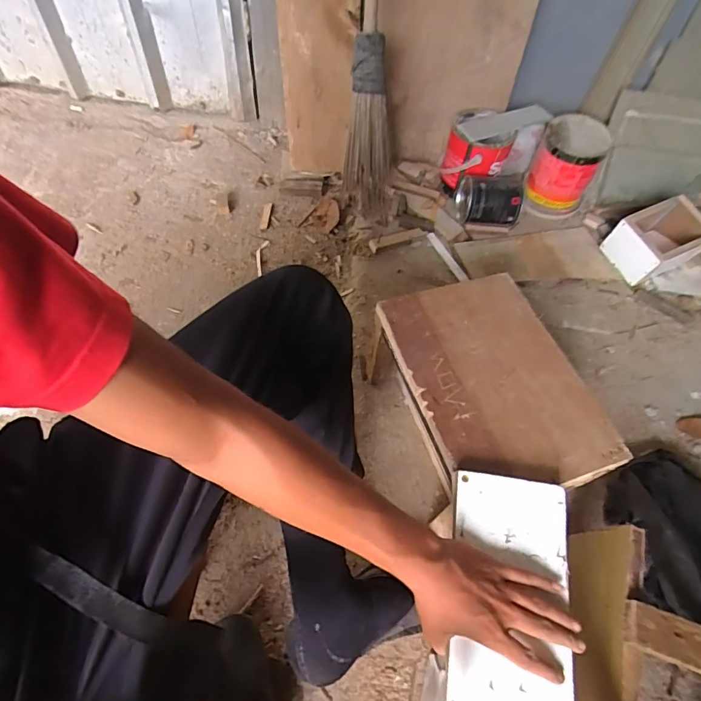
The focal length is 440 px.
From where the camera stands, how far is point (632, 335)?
3.003 ft

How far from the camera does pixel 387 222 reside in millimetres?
1022

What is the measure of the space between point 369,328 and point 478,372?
328 mm

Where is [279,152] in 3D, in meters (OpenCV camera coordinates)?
(-0.194, -0.539, 1.188)

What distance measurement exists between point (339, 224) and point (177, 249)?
0.390 meters

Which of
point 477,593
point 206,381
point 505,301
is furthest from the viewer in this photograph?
point 505,301

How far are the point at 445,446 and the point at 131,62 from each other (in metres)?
1.317

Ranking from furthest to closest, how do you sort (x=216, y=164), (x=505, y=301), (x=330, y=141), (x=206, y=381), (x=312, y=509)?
(x=216, y=164), (x=330, y=141), (x=505, y=301), (x=312, y=509), (x=206, y=381)

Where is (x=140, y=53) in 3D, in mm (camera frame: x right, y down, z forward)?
(-554, -783, 1151)

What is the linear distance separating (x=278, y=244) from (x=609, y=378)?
0.771 m

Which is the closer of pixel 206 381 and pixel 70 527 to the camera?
pixel 206 381

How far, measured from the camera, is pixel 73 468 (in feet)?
1.264

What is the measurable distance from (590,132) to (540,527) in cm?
94.6

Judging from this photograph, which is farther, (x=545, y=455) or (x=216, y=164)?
(x=216, y=164)

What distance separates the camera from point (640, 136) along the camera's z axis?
1.071 metres

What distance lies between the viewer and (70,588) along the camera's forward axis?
344 mm

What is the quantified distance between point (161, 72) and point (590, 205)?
1.201 meters

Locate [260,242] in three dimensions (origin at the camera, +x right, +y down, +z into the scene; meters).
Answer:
(-0.215, -0.259, 1.043)

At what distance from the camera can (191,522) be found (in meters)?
0.411

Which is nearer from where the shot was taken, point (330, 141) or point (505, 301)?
point (505, 301)

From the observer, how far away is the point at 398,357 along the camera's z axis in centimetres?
60.9

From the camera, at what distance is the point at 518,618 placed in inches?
16.38

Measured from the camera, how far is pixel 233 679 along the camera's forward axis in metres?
0.581
